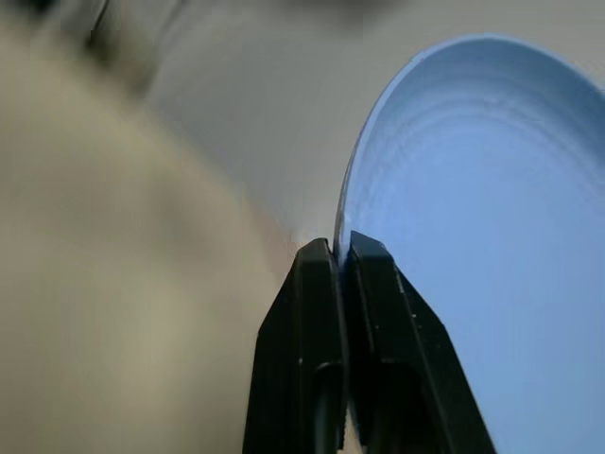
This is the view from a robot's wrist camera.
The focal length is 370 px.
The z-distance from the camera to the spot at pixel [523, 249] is 14.1 cm.
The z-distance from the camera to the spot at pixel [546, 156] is 15.8 cm.
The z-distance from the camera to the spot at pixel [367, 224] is 11.2 cm.
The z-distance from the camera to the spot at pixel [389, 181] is 12.1 cm.
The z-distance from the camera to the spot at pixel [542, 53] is 14.1 cm.
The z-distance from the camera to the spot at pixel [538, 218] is 14.9 cm.
